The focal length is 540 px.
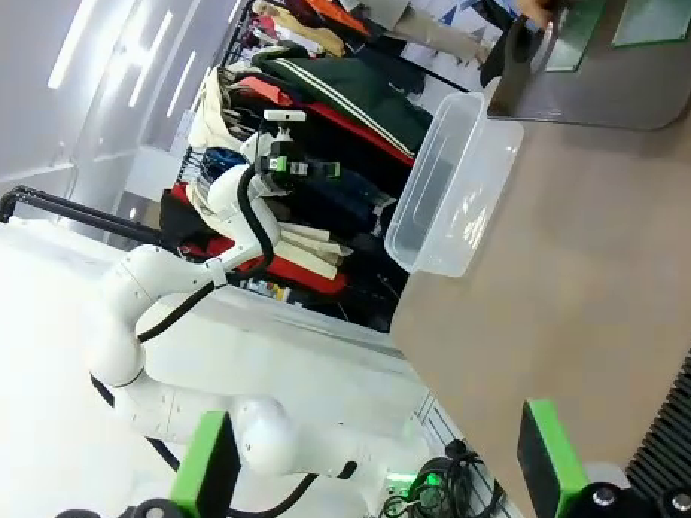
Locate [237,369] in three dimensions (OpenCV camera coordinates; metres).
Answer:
(-0.426, 0.434, 2.049)

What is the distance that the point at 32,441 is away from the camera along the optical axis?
1.954 m

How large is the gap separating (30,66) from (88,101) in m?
1.339

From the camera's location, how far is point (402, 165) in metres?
2.078

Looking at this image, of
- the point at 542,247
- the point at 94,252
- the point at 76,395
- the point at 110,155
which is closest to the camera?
the point at 542,247

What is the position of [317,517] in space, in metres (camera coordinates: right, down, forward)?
(-0.131, 1.150, 2.203)

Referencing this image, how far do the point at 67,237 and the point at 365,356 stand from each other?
141.7cm

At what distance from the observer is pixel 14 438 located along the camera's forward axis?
6.353 feet

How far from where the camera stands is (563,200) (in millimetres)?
713

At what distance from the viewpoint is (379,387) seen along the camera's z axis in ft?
7.114

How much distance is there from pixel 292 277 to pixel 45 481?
1.474 meters

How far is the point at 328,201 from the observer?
2.111 metres

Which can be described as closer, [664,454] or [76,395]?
[664,454]

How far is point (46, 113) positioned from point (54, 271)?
5.592ft

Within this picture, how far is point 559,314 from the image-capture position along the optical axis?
0.642m

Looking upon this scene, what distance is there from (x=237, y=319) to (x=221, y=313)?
6.9 cm

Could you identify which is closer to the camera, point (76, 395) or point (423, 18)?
point (76, 395)

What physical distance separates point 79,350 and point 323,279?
1045 millimetres

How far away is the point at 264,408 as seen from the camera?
1006 millimetres

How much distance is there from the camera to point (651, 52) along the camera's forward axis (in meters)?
0.475

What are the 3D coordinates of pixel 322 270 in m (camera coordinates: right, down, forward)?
(-0.095, 0.045, 2.188)

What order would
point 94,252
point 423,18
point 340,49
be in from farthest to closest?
1. point 340,49
2. point 423,18
3. point 94,252
